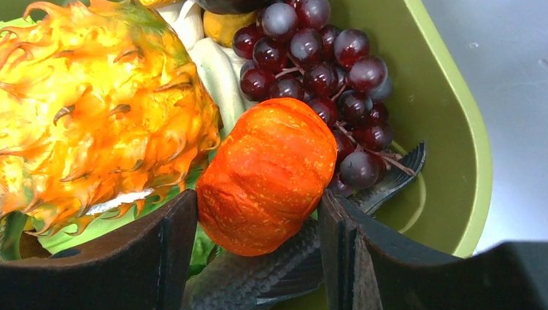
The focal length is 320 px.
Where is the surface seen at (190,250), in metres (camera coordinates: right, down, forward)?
(-0.033, 0.038, 0.125)

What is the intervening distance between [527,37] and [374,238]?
166 mm

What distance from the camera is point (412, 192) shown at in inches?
7.49

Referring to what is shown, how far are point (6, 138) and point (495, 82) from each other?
259 millimetres

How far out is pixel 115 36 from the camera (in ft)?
0.394

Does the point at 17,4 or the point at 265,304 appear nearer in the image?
the point at 265,304

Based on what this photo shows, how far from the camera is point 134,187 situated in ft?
0.440

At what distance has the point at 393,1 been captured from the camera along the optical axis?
15.7 cm

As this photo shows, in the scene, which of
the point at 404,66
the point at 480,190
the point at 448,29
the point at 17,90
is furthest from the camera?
the point at 448,29

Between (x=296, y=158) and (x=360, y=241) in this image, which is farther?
(x=296, y=158)

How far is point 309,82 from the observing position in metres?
0.183

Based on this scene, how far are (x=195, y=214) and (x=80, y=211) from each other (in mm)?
46

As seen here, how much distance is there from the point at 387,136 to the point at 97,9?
15.6 centimetres

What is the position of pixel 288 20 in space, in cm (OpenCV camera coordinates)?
(0.8, -7.3, 17.3)

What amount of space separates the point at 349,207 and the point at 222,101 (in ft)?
0.383

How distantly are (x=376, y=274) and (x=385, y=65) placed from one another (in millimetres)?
133

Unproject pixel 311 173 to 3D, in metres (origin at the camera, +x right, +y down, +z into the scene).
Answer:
(0.016, 0.008, 0.131)

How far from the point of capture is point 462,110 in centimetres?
14.6

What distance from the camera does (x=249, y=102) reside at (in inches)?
8.00

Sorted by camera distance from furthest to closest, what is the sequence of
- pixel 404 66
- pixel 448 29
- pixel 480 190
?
pixel 448 29 > pixel 404 66 > pixel 480 190

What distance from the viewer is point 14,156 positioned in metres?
0.111

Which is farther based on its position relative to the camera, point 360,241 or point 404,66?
point 404,66

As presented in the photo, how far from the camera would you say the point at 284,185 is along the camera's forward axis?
0.412ft
